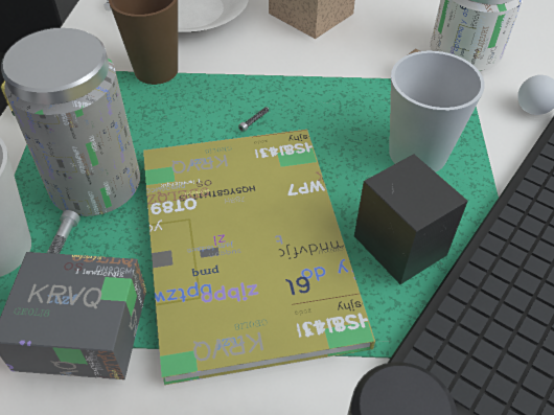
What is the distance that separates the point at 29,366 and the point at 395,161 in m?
0.362

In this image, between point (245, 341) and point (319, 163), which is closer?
point (245, 341)

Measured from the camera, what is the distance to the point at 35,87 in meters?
0.442

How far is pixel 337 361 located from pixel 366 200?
0.416ft

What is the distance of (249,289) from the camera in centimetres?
48.8

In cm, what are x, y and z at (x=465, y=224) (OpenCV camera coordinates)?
(16.6, 1.5, 54.9)

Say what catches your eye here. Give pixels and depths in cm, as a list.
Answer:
- book [248, 258]: 50.7 cm
- keyboard [527, 303]: 48.1 cm
- jar [478, 14]: 62.8 cm
- block [408, 217]: 46.0 cm

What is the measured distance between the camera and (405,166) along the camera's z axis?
0.493 m

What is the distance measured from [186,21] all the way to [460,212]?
42.3 cm

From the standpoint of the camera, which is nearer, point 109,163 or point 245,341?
point 245,341

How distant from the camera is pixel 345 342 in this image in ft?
1.507

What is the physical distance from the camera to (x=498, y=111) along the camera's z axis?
2.123ft

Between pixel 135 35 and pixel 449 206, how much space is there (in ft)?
1.142

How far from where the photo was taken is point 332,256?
0.509m

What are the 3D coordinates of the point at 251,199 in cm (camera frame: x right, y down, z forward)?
(-2.3, -0.7, 54.8)

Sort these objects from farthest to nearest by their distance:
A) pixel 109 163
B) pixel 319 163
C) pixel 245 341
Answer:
pixel 319 163 > pixel 109 163 > pixel 245 341

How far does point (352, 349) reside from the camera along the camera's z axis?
46.9cm

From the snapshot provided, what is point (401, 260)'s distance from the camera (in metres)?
0.488
